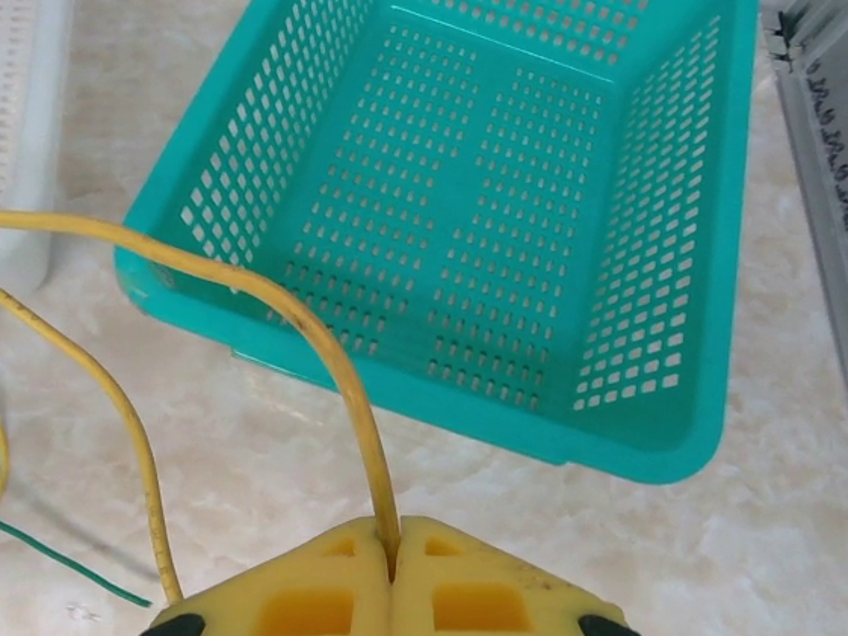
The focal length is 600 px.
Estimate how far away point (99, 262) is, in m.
0.345
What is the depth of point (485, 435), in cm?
23.2
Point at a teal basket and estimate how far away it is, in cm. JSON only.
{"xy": [478, 153], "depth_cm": 40.5}
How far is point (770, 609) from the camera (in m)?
0.323
